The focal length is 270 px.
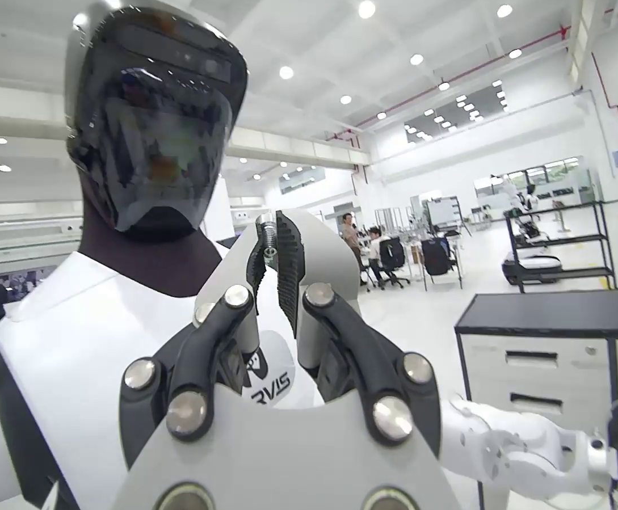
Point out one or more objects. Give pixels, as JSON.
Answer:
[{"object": "small metal bolt", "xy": [268, 231]}]

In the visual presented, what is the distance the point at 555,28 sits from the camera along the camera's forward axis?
4719 millimetres

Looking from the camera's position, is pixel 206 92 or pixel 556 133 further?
pixel 556 133

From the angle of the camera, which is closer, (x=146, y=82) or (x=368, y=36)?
(x=146, y=82)

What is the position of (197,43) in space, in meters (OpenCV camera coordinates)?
(-0.097, -0.180, 0.211)

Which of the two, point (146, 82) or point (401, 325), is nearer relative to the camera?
point (146, 82)

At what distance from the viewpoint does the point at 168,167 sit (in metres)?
0.25

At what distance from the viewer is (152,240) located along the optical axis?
0.28m

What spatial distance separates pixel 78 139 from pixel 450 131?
7.47m

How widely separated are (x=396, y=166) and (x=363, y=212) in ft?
4.87

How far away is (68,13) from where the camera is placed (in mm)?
2813

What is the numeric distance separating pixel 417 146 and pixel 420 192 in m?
1.15

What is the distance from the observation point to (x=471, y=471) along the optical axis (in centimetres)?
42.6

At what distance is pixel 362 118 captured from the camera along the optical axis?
6835mm

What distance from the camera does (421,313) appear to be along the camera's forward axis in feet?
11.18

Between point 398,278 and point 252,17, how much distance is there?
474.1cm

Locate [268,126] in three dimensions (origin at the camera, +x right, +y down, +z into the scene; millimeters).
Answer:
(-998, -2973, 6114)

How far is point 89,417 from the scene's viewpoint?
0.18 meters
